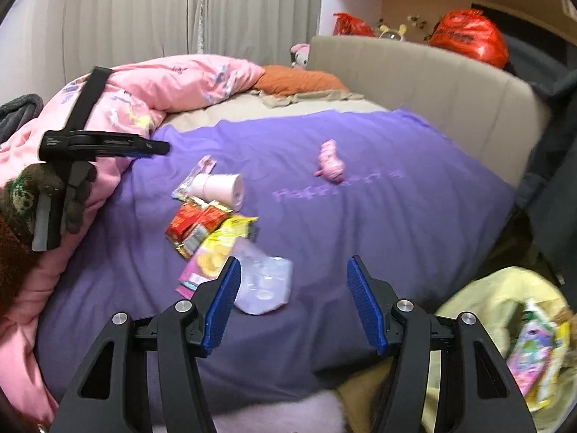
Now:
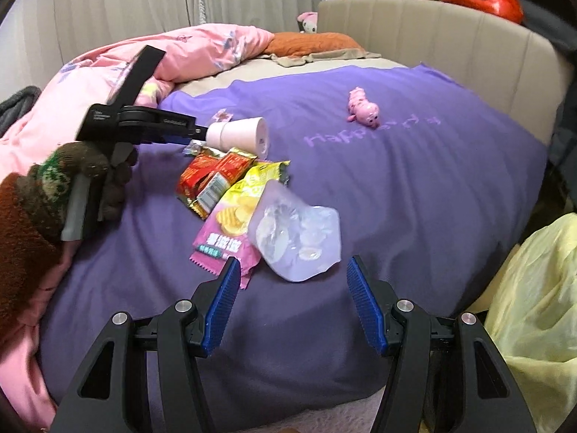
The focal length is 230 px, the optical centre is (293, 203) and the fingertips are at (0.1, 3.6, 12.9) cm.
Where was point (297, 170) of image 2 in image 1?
[264, 224]
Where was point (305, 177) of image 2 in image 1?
[269, 230]
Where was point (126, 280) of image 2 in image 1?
[125, 302]
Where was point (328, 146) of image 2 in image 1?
[292, 202]
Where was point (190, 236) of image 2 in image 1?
[176, 272]
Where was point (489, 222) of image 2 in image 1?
[426, 273]
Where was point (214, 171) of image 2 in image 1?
[197, 222]
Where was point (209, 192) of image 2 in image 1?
[192, 239]
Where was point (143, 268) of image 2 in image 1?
[139, 294]
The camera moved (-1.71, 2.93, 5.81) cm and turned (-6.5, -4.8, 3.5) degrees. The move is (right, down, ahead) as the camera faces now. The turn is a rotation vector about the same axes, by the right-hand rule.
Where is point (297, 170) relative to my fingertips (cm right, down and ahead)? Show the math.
In image 1: (264, 224)
Lens distortion: small
Without the rotation = (264, 224) rotated by (6.5, 4.8, -3.5) degrees = (284, 199)
Parallax in y = 199 − 170 = 29 px
Pixels from centre = 199 − 203 = -4 px
Depth = (focal length × move down − pixels from centre × move ahead) ÷ parallax = (230 × 2.93 − (-4) × 5.81) ÷ 29 = (673.9 − (-23.24)) ÷ 29 = 697.14 ÷ 29 = 24.0 cm
Right of the camera = (x − centre x) × depth ÷ focal length = (297 − 293) × 24.0 ÷ 230 = 0.4 cm
Down from the camera = (y − centre y) × depth ÷ focal length = (170 − 203) × 24.0 ÷ 230 = -3.4 cm
From the fingertips = (right, down, depth) − fingertips = (0.4, -3.4, 24.0) − (0.1, 3.6, 12.9) = (0.3, -7.0, 11.1) cm
Between the fingers? no
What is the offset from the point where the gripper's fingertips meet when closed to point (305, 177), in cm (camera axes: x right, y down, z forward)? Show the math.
In image 1: (269, 230)
Lens distortion: small
Without the rotation = (269, 230) rotated by (6.5, 4.8, -3.5) degrees = (289, 205)
Parallax in y = 205 − 177 = 28 px
Pixels from centre = 205 − 203 = 2 px
Depth = (focal length × move down − pixels from centre × move ahead) ÷ parallax = (230 × 2.93 − 2 × 5.81) ÷ 28 = (673.9 − 11.62) ÷ 28 = 662.28 ÷ 28 = 23.7 cm
Right of the camera = (x − centre x) × depth ÷ focal length = (305 − 293) × 23.7 ÷ 230 = 1.2 cm
Down from the camera = (y − centre y) × depth ÷ focal length = (177 − 203) × 23.7 ÷ 230 = -2.7 cm
From the fingertips = (right, down, depth) − fingertips = (1.2, -2.7, 23.7) − (0.1, 3.6, 12.9) = (1.1, -6.3, 10.8) cm
Between the fingers? no
